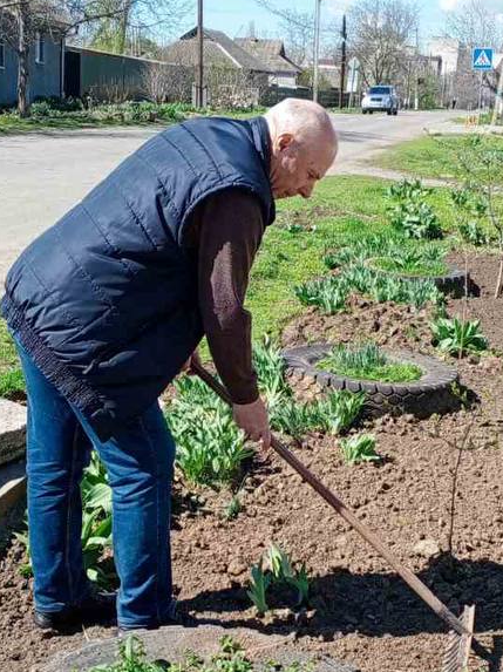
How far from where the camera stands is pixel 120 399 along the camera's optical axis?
2.98m

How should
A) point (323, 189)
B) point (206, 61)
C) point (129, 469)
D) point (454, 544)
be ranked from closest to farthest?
point (129, 469), point (454, 544), point (323, 189), point (206, 61)

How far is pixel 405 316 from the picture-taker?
736 centimetres

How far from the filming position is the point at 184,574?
3726mm

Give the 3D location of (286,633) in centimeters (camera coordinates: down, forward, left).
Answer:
(96, 333, -11)

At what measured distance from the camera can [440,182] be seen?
1900 cm

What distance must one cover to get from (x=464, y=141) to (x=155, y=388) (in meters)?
30.1

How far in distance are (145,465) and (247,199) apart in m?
0.82

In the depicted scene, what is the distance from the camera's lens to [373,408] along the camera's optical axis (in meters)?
5.42

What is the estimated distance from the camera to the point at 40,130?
29.5 meters

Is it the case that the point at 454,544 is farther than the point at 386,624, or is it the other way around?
the point at 454,544

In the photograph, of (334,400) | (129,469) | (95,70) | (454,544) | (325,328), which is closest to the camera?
(129,469)

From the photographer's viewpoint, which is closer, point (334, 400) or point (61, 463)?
point (61, 463)

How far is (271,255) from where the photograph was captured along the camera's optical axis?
9980mm

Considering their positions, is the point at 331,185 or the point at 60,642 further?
the point at 331,185

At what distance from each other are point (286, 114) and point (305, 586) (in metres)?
1.52

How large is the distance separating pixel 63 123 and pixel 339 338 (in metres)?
28.0

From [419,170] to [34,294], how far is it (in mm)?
19050

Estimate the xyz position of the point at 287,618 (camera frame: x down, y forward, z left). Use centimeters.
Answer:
(93, 343, -12)

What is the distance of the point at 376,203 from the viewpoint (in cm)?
1462

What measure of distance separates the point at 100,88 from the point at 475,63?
1836 cm

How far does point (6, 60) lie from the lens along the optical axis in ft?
143

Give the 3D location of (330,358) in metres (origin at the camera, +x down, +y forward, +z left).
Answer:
(0.13, 5.95, -0.44)
